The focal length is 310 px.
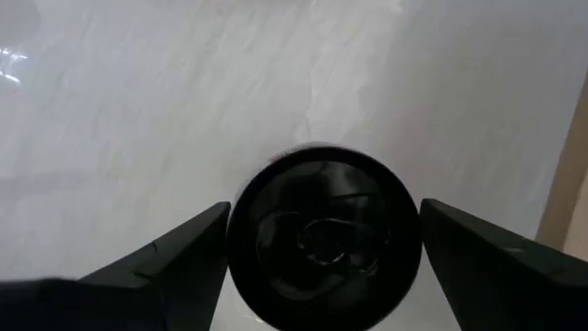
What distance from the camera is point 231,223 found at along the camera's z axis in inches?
3.97

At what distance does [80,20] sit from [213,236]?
23.3 centimetres

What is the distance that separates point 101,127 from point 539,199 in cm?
35.0

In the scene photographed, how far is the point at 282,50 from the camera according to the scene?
23.7cm

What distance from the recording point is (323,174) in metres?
0.104

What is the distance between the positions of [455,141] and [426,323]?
0.149 metres

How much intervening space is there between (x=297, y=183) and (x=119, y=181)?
18.5 centimetres

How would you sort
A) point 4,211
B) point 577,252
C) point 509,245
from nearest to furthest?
point 509,245 → point 4,211 → point 577,252

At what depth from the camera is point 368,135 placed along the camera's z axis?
24.2cm

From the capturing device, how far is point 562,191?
252 mm

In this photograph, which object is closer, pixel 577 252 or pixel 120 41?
pixel 120 41

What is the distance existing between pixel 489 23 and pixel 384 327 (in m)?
0.257

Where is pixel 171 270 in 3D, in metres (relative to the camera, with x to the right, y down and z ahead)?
(-0.026, 0.022, 0.066)

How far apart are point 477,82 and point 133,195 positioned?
0.281 metres

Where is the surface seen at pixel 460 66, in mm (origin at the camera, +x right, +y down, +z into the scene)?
(132, -79, 245)

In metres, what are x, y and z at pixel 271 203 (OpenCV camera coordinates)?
(-0.007, 0.013, 0.103)

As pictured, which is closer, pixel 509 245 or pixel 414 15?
pixel 509 245

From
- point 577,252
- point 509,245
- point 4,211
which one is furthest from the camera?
point 577,252

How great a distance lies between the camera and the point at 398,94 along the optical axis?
0.243 meters

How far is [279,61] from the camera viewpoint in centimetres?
23.7

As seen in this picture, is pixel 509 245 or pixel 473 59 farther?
pixel 473 59

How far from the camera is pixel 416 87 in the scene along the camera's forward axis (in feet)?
0.799

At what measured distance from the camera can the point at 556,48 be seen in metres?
0.249
